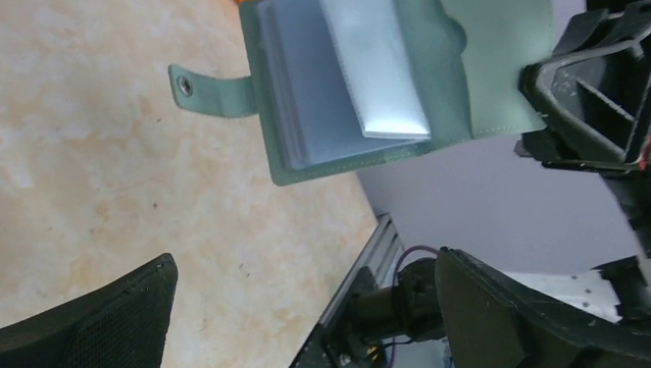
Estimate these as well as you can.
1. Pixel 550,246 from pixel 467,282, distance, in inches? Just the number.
29.3
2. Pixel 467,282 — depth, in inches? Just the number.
4.9
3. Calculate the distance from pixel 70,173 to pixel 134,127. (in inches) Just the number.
3.1
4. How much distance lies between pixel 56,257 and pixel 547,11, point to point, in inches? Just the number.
11.9
